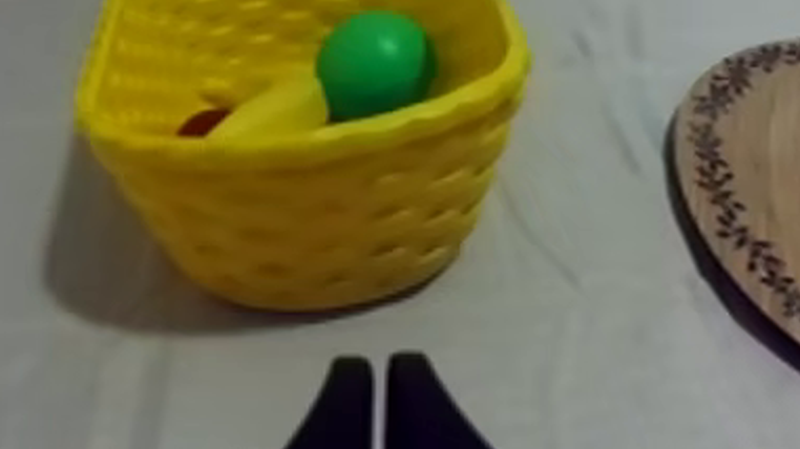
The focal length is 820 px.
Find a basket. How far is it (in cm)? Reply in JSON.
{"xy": [303, 206], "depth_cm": 29.8}
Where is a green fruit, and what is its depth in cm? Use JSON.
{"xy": [374, 61], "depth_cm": 40.8}
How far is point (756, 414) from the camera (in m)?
0.290
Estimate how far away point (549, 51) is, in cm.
50.4
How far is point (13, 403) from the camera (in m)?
0.323
